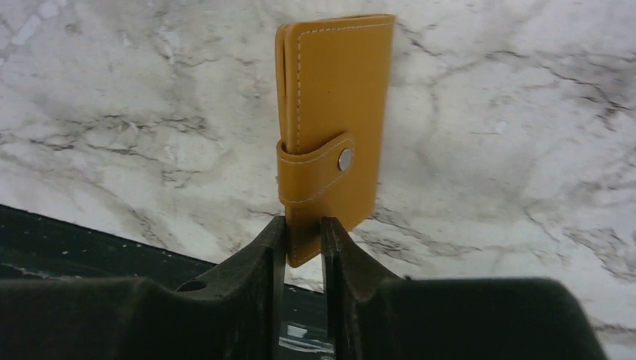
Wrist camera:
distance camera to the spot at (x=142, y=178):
21.9 centimetres
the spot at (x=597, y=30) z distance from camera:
14.9 centimetres
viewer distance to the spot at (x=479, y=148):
18.3 centimetres
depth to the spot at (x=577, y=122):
17.0 centimetres
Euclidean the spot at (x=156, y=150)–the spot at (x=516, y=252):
24.7 centimetres
